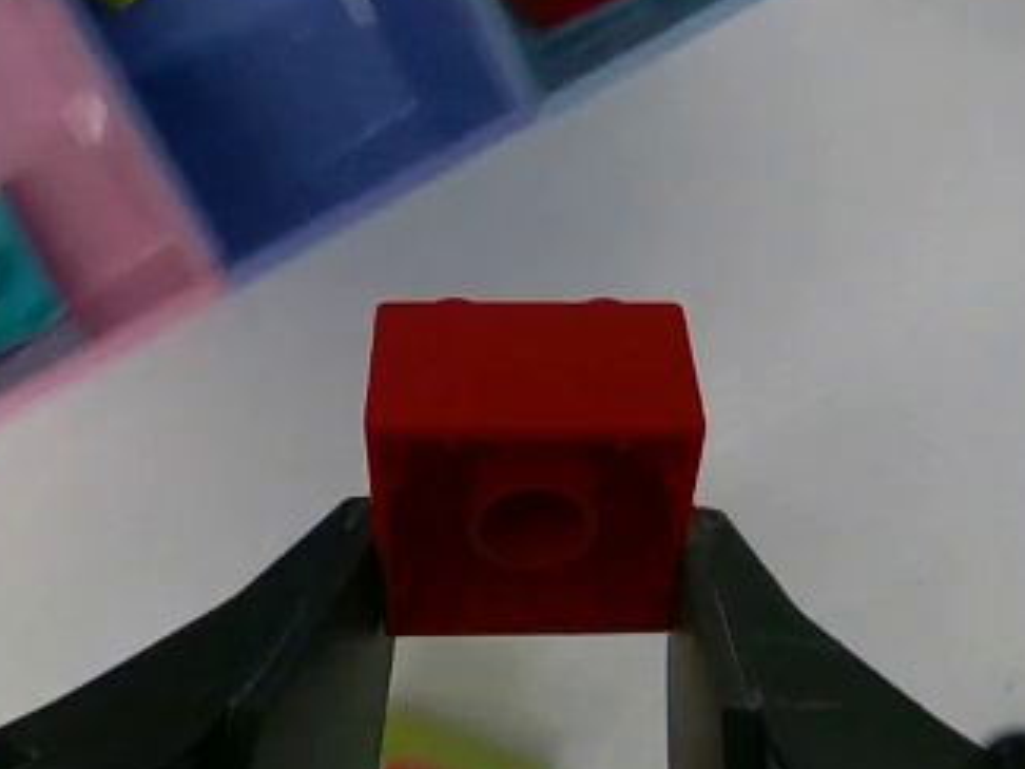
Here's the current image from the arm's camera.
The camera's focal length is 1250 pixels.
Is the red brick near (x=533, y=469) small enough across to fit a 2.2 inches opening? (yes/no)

Yes.

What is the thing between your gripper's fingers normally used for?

It is normally joined with other toy bricks to build things.

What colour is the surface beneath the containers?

It is a pale greyish white.

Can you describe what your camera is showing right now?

My gripper is holding a red toy brick above a pale surface, with pink, blue and teal open containers side by side at the top left and a blurry yellow-green object at the bottom.

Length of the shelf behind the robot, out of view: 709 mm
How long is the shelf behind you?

The shelf behind me is 709 mm long.

